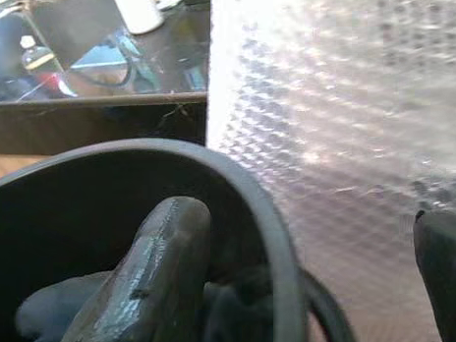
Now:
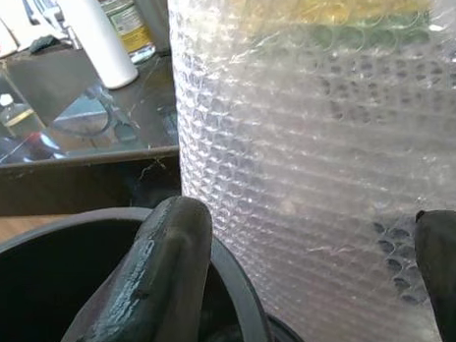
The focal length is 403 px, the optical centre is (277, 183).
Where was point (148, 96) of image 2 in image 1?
[173, 44]
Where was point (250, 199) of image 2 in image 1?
[282, 133]
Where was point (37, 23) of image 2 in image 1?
out of view
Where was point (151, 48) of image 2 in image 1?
out of view
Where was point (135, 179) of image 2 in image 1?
[155, 125]
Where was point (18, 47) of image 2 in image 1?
out of view
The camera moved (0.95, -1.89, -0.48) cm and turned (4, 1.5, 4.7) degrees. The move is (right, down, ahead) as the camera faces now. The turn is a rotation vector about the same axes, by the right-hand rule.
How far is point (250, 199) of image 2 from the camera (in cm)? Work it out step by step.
Match in image 1: (282, 133)
Lens distortion: small
Without the rotation = (282, 133) rotated by (-4, -1.5, -4.7) degrees = (269, 162)
Parallax in y = 162 - 199 = -37 px
Pixels from centre = 162 - 183 = -21 px
Depth = (focal length · move down - pixels from centre · move ahead) / parallax = (403 · (-1.89) - (-21) · (-0.48)) / (-37) = (-761.67 - 10.08) / (-37) = -771.75 / (-37) = 20.9 cm
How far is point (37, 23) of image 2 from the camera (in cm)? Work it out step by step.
Match in image 1: out of view, so can't triangulate
Estimated depth ≈ 91.5 cm
